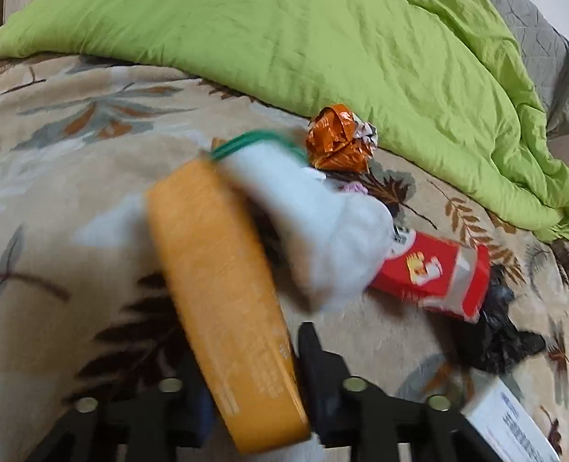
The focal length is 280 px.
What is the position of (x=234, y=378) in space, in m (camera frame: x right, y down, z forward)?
(-0.014, 0.041, 0.071)

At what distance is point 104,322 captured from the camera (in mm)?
97

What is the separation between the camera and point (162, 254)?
90 mm

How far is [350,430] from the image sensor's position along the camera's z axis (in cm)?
6.0

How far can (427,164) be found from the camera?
1.094 feet

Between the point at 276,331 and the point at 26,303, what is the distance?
0.11m

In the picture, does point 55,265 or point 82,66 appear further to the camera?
point 82,66

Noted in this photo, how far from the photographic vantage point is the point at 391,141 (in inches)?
12.62

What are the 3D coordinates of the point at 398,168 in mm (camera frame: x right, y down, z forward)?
(134, -75, 309)

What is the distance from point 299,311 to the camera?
144 mm

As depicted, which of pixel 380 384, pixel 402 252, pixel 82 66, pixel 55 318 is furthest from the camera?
pixel 82 66

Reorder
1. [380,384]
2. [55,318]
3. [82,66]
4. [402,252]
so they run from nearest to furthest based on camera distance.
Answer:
[55,318], [380,384], [402,252], [82,66]

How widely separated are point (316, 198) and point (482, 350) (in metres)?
0.14

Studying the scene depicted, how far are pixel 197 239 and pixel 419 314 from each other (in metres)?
0.16

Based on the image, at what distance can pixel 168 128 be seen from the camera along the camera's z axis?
198mm

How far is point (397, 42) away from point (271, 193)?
1.296 ft

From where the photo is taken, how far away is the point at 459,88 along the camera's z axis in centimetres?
38.2

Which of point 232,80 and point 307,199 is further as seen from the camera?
point 232,80

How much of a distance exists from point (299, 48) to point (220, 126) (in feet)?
0.51

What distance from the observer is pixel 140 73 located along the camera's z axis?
0.25m

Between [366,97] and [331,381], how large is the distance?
32.7 cm

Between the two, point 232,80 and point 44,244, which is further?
point 232,80

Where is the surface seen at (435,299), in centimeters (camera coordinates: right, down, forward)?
(8.5, 3.6, 13.9)
